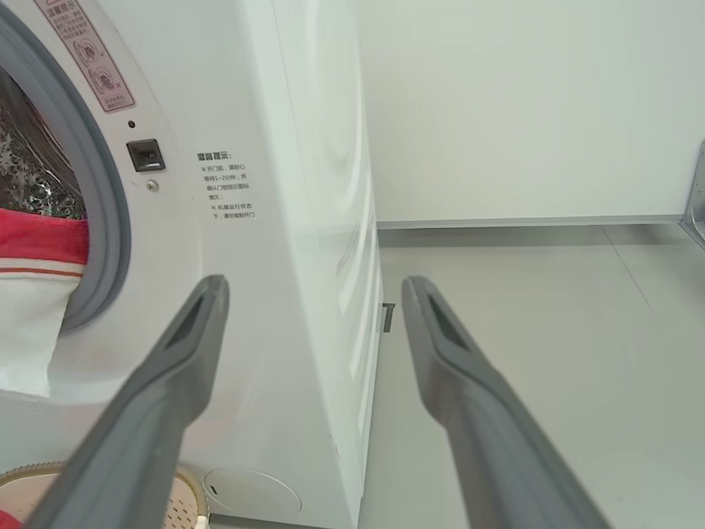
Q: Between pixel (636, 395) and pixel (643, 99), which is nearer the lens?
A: pixel (636, 395)
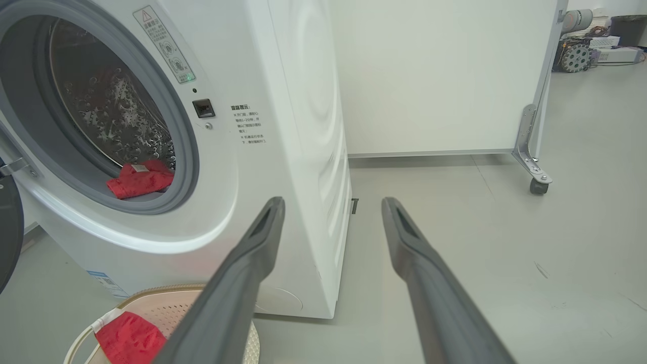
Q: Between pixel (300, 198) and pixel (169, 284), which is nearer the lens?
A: pixel (300, 198)
